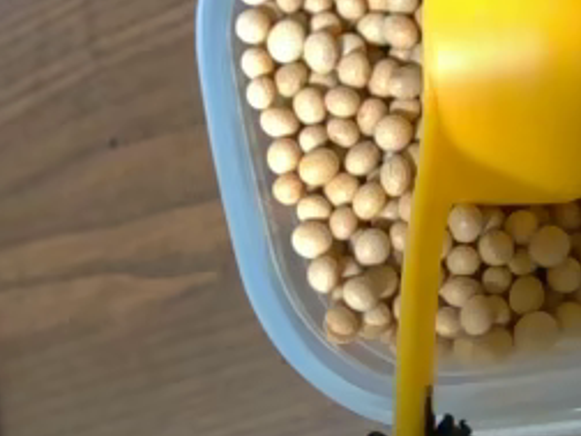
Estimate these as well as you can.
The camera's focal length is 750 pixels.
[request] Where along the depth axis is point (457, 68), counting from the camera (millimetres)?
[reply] 111 mm
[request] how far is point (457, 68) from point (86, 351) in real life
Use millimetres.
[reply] 180 mm
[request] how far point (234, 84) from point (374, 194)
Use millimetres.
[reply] 35 mm
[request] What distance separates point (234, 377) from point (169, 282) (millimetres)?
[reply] 37 mm
